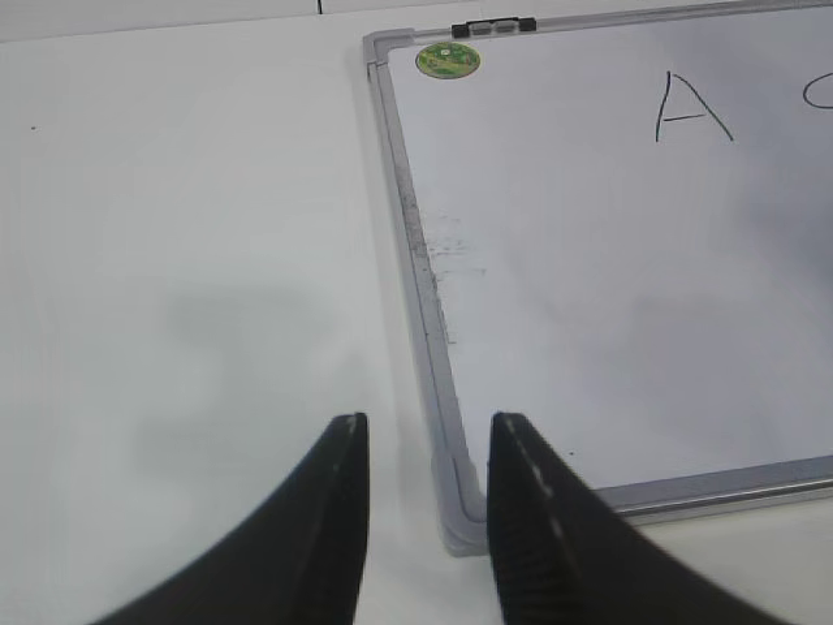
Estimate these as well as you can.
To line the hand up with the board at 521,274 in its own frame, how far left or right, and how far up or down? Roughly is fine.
right: 0.06 meters / down: 0.06 meters
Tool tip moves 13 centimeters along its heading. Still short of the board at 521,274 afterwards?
yes
